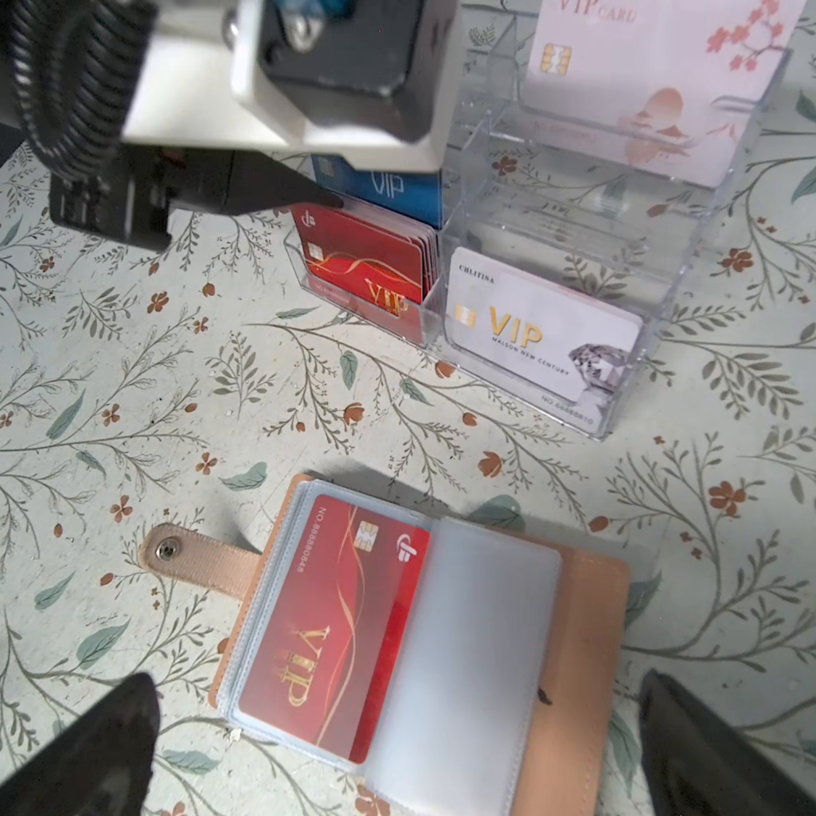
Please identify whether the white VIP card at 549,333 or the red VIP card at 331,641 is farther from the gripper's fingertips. The white VIP card
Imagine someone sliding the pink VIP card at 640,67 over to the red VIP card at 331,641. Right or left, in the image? Left
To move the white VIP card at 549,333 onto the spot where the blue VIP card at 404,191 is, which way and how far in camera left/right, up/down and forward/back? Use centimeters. 6.2 centimetres left; 6.9 centimetres up; 2.9 centimetres forward
